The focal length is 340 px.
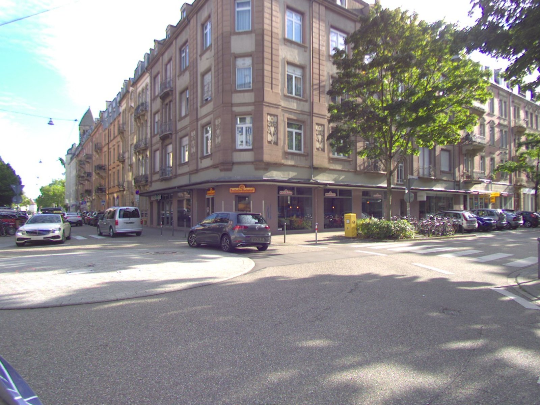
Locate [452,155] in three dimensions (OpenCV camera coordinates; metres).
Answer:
(17.79, -4.48, 32.86)

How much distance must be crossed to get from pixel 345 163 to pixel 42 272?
789 inches

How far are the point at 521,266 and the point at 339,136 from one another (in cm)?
1049

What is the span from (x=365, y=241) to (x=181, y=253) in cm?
1008

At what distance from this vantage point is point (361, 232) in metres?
18.2

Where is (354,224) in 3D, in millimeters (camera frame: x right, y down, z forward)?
(4532, 1146, 18024)

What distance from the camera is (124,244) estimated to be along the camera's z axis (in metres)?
16.2

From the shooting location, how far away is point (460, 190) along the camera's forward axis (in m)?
33.3

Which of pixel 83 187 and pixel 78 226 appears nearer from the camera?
pixel 78 226

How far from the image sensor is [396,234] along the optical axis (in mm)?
18166

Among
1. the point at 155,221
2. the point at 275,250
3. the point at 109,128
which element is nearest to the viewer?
the point at 275,250

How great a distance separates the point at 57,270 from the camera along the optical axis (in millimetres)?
7788

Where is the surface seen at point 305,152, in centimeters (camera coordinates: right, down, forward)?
(234, -316, 2199)

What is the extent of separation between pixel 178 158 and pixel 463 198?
2756 centimetres

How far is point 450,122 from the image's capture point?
56.3 ft

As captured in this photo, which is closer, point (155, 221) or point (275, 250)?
point (275, 250)

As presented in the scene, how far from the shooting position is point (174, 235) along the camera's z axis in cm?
2193

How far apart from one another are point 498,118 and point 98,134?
5962 centimetres

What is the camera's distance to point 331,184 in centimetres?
2133

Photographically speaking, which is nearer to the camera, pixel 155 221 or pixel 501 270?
pixel 501 270

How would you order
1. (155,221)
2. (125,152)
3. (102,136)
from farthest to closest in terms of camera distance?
(102,136) > (125,152) > (155,221)

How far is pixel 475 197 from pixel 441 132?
23.2m

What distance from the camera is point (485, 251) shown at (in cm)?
1295
